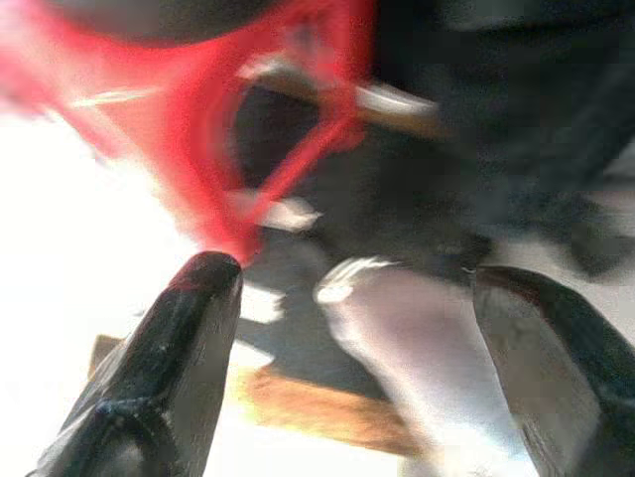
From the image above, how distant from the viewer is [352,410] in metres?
0.75

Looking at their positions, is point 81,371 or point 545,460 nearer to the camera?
point 545,460

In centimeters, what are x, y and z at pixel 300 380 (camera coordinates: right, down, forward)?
(-4.1, 24.4, 69.2)

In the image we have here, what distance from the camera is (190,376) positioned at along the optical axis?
6.1 centimetres

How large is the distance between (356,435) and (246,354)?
10.53 inches

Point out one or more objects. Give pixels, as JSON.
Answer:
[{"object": "red stool", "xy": [289, 149]}]

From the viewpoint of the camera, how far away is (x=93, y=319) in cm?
65.6

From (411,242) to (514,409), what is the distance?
738mm

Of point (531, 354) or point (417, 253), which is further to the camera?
point (417, 253)

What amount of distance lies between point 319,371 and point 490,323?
0.64 metres

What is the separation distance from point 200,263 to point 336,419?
74.6 centimetres

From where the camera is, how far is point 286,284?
27.75 inches

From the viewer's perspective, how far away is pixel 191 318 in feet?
0.21

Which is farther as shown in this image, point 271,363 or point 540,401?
point 271,363

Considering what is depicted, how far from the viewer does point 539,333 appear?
70mm

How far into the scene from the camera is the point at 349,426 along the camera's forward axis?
0.75m

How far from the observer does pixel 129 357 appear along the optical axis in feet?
0.18

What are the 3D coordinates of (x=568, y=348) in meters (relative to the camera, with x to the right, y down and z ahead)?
(0.038, 0.017, 0.062)
